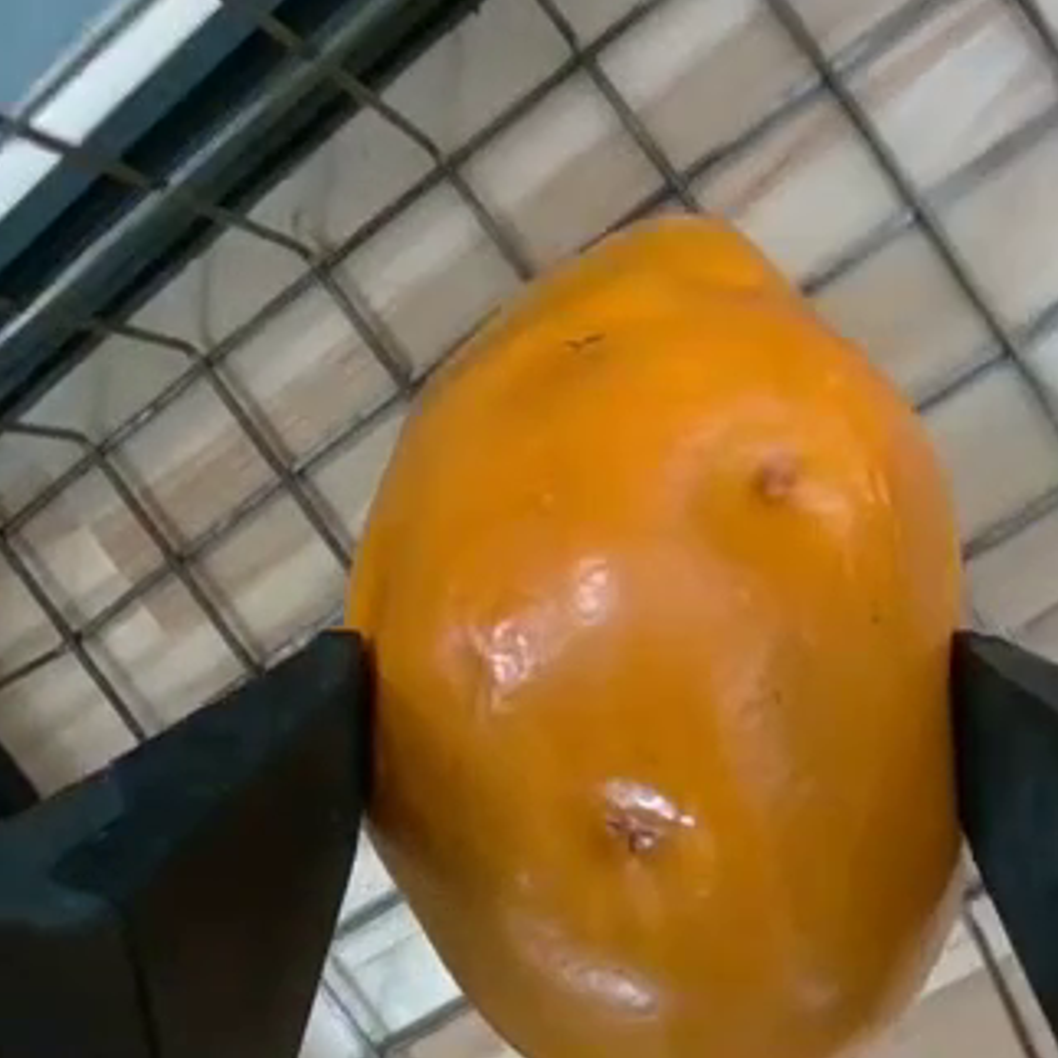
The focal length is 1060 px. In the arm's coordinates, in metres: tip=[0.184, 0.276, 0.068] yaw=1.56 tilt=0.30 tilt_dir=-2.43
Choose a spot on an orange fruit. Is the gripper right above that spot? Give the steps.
Orange fruit: at (650, 646)
Going straight down, the gripper lands at: (660, 676)
Error right in the picture ≈ 0.001 m
Error up in the picture ≈ 0.009 m
Picture right, in the arm's axes = (cos(yaw), sin(yaw)) = (cos(1.56), sin(1.56)) = (0.011, 1.000)
Picture up, in the arm's axes = (-sin(yaw), cos(yaw)) = (-1.000, 0.011)
Move = error right × picture right + error up × picture up = 0.001 × (0.011, 1.000) + 0.009 × (-1.000, 0.011) = (-0.009, 0.001) m
Target = tip + move = (0.184, 0.276) + (-0.009, 0.001) = (0.175, 0.277) m
Length of the move = √((-0.009)² + 0.001²) = 0.009 m
Lined up (within 0.02 m)? 0.009 < 0.02, so yes
